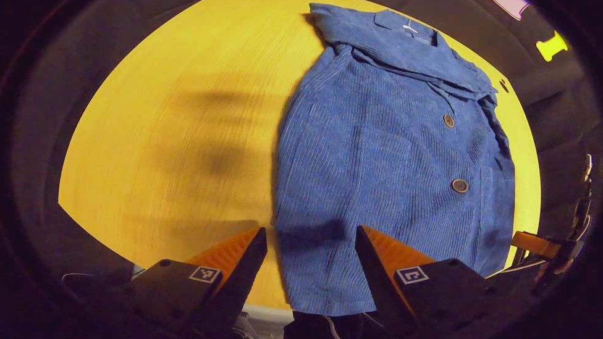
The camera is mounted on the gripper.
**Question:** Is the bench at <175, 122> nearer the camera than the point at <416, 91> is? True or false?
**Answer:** true

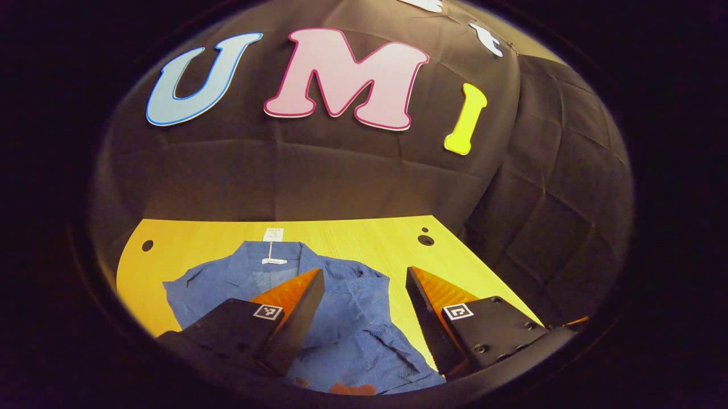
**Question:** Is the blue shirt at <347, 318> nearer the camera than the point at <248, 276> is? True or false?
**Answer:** true

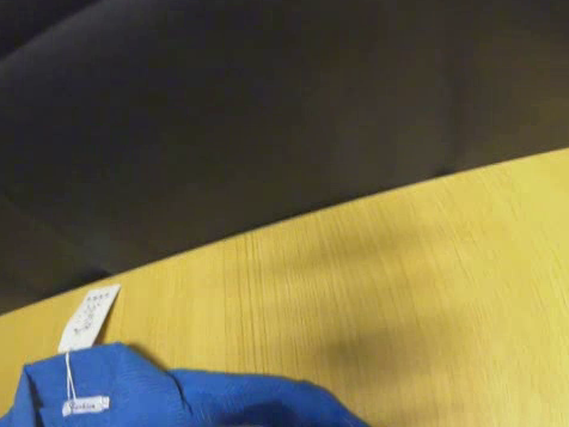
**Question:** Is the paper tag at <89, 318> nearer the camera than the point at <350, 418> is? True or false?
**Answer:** false

